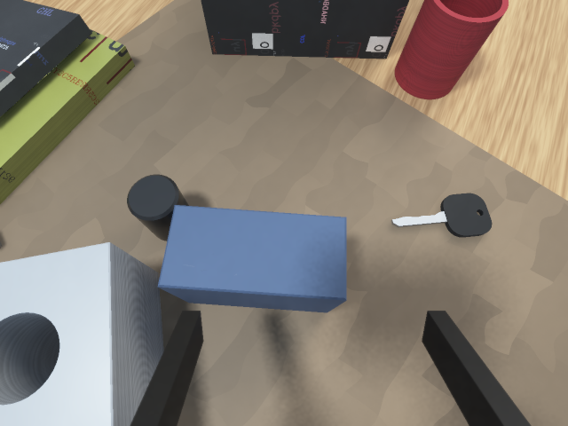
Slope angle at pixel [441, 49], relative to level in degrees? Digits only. 90
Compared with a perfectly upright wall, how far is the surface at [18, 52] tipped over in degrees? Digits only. 78
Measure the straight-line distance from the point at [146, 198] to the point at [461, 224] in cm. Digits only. 17.6
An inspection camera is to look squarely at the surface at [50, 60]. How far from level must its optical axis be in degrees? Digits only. 12
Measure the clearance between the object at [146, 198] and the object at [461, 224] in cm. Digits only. 11.7
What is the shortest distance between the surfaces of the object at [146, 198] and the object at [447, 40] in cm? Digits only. 17.1
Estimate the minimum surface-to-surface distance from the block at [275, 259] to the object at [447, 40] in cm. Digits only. 13.2
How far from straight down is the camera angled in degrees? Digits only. 22
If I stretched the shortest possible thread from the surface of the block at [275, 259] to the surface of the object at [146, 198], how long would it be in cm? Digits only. 0.8
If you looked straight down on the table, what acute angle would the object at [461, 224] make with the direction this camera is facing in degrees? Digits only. 80
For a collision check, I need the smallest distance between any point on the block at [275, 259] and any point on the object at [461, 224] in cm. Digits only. 4.2
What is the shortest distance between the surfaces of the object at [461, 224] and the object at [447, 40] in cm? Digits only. 7.6
